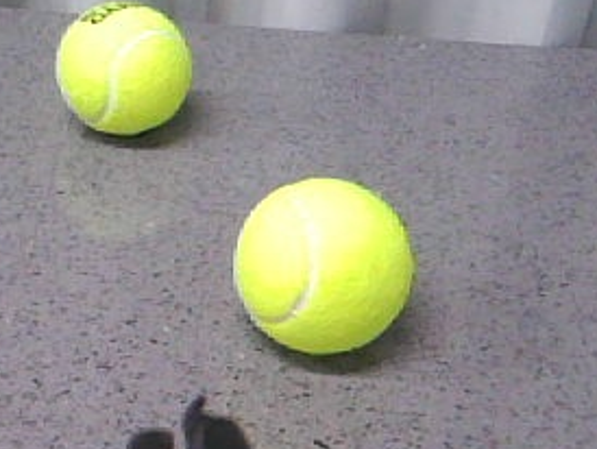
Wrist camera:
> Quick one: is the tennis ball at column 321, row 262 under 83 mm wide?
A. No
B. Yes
B.
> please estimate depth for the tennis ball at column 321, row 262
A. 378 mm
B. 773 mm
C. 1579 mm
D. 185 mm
A.
